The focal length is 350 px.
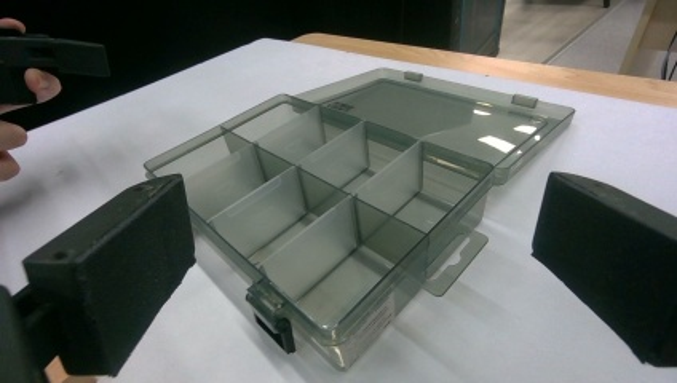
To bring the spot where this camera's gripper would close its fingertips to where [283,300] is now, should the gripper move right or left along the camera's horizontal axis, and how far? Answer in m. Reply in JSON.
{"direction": "left", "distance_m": 0.032}

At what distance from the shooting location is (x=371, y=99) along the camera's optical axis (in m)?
0.348

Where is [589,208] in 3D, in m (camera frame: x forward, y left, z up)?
(0.067, -0.049, -0.003)

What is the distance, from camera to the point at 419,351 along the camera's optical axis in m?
0.160

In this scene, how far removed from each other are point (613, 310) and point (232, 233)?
0.176m

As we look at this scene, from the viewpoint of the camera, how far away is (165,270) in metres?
0.075

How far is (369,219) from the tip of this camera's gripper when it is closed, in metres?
0.075

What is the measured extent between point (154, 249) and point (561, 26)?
9.861 feet

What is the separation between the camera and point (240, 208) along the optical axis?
0.197m

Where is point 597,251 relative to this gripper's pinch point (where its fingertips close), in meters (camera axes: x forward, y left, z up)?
(-0.046, -0.041, -0.005)

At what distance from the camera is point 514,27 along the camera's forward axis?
2.464 metres

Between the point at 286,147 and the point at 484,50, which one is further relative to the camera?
the point at 484,50

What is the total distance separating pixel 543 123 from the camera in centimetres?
28.4

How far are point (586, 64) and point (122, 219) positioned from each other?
2.364 metres

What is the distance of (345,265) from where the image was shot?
0.661 ft

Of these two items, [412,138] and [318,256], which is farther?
[412,138]

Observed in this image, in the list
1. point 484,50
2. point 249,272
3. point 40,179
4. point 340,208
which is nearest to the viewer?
point 249,272

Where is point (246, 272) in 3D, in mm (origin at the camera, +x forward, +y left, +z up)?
(164, 43, -38)

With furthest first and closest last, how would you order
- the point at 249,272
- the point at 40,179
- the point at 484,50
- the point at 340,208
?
the point at 484,50 → the point at 40,179 → the point at 340,208 → the point at 249,272

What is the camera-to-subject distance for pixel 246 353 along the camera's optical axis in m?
0.170

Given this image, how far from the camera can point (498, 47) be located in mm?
2026

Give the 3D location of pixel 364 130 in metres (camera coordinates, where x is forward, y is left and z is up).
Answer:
(0.249, -0.019, 0.044)

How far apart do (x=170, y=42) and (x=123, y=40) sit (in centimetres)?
9.9

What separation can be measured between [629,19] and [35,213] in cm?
312.3

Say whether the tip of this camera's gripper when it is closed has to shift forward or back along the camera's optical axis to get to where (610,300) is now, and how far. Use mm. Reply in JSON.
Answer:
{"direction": "back", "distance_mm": 48}

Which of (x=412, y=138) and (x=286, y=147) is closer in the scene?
(x=412, y=138)

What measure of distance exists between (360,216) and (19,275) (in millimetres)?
237
